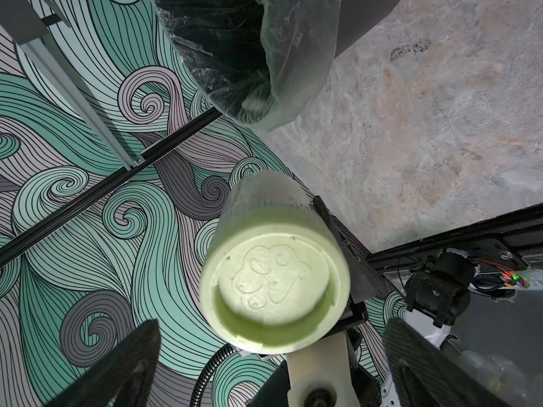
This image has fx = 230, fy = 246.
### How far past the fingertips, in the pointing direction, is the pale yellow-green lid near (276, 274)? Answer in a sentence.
To be level with the pale yellow-green lid near (276, 274), the gripper must still advance 1.1 inches.

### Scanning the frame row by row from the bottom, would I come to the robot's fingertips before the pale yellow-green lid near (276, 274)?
Yes.

